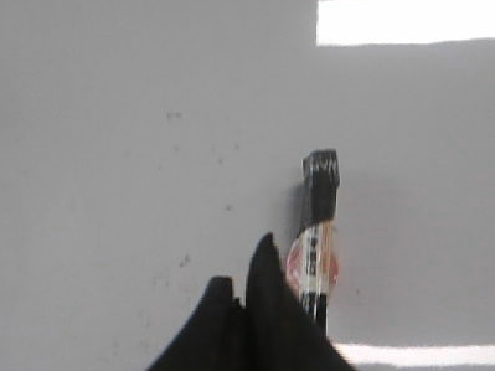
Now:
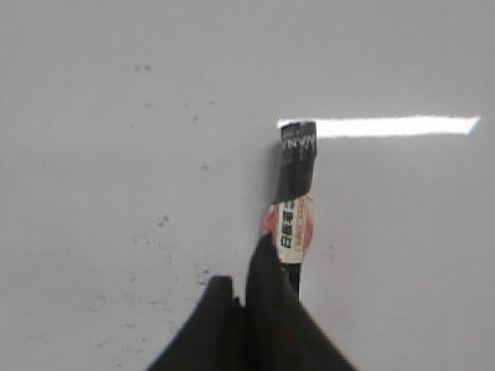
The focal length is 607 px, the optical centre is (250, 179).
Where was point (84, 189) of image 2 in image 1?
[109, 224]
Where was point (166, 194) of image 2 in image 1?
[190, 231]
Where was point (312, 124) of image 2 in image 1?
[332, 151]
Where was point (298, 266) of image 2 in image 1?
[324, 297]
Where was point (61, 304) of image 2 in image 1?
[71, 345]
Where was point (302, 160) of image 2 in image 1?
[324, 184]
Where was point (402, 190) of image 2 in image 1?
[428, 231]
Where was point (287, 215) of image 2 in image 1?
[311, 241]
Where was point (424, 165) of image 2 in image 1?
[448, 207]
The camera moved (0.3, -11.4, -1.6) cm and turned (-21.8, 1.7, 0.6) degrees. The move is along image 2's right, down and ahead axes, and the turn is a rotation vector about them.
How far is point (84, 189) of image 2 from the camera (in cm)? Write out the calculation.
Same point in image 1: (109, 224)
Lens distortion: small
Corrected for the turn = (109, 224) rotated by (21.8, -1.7, -0.6) degrees = (82, -12)
Parallax in y = -12 − 189 = -201 px
Pixels from centre = -12 − 179 = -191 px
Depth = (focal length × move down − pixels from centre × move ahead) / parallax = (607 × (-11.4) − (-191) × (-1.6)) / (-201) = (-6919.8 − 305.6) / (-201) = -7225.4 / (-201) = 35.9 cm
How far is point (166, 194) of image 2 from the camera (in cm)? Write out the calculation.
Same point in image 1: (190, 231)
Lens distortion: small
Corrected for the turn = (190, 231) rotated by (21.8, -1.7, -0.6) degrees = (168, -5)
Parallax in y = -5 − 194 = -199 px
Pixels from centre = -5 − 179 = -184 px
Depth = (focal length × move down − pixels from centre × move ahead) / parallax = (607 × (-11.4) − (-184) × (-1.6)) / (-199) = (-6919.8 − 294.4) / (-199) = -7214.2 / (-199) = 36.3 cm
